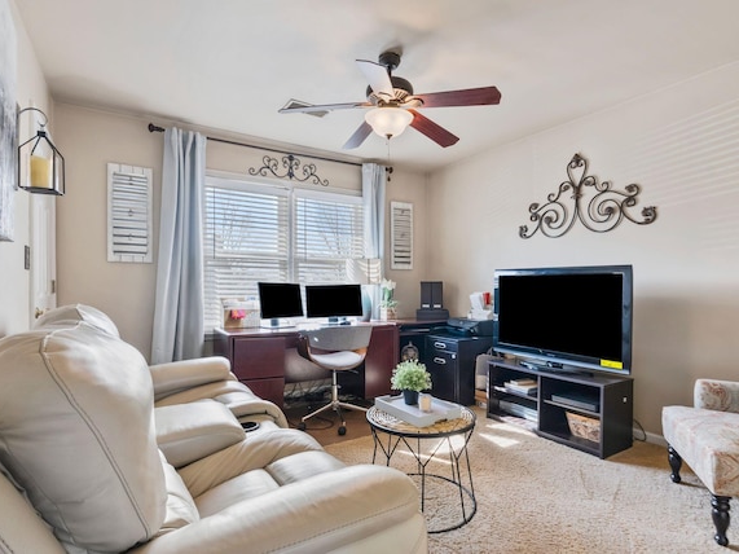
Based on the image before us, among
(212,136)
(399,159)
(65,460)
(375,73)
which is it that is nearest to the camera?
(65,460)

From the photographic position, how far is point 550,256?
362cm

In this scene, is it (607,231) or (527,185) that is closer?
(607,231)

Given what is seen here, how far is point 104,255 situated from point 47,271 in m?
0.58

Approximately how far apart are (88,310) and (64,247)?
1.69 metres

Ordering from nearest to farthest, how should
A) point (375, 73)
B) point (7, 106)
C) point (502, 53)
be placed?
point (7, 106) → point (375, 73) → point (502, 53)

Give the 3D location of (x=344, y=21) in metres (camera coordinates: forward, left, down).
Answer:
(2.13, 0.13, -1.31)

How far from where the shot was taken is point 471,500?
7.12ft

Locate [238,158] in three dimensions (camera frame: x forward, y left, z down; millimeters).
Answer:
(3872, 1224, -1108)

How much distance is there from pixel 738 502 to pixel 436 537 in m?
1.65

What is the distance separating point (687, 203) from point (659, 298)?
0.66 metres

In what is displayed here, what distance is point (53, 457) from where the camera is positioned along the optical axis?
2.33 feet

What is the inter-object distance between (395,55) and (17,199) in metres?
2.06

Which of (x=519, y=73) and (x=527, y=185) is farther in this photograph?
(x=527, y=185)

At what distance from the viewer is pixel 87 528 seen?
759 millimetres

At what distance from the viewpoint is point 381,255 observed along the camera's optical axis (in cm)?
452

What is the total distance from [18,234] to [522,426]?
3.44 m

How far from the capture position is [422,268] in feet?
16.4

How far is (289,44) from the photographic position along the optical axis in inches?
92.5

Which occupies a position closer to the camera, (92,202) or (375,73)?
(375,73)

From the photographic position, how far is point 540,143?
12.1 feet

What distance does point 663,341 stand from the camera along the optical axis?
115 inches

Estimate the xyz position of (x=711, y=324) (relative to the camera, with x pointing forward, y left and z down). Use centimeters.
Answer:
(270, -221, 30)
